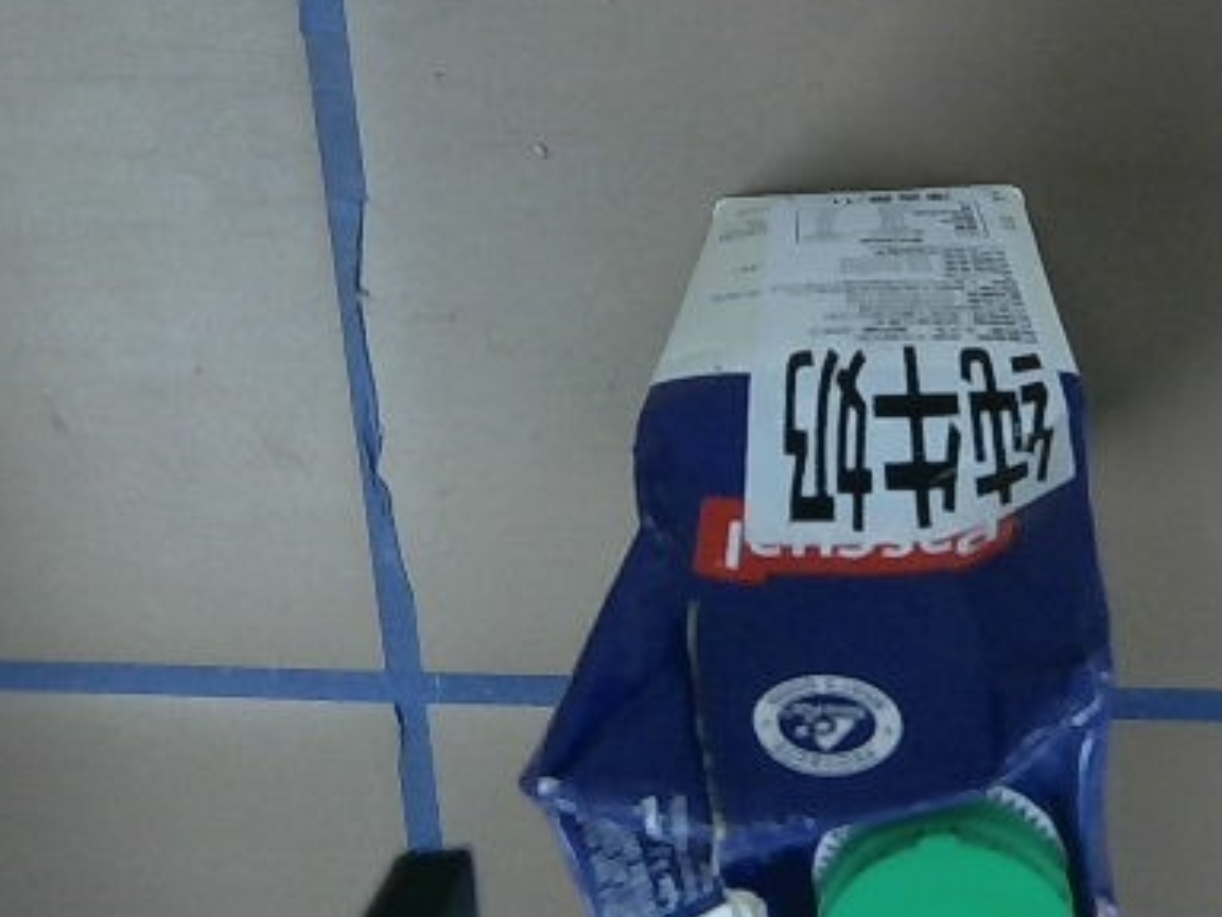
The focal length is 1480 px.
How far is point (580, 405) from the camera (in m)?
0.367
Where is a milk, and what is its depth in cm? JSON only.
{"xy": [883, 628], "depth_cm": 19.4}
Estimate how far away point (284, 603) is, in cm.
39.4
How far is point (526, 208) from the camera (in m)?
0.349
